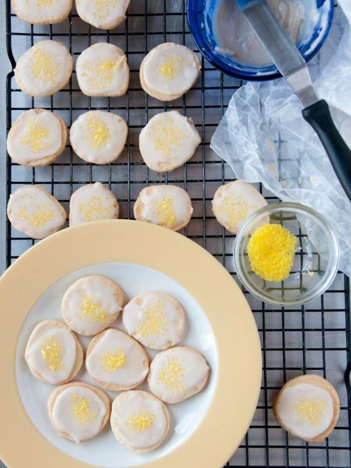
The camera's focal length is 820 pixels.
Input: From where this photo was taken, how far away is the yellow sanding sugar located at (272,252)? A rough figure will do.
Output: roughly 61cm
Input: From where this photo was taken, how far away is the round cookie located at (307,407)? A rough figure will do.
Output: roughly 63cm
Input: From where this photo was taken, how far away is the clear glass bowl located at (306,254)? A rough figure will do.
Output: roughly 63cm
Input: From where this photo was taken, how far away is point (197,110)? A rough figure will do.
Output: roughly 66cm
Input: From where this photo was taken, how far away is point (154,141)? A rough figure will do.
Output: roughly 64cm
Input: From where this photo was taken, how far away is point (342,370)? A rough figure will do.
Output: roughly 66cm
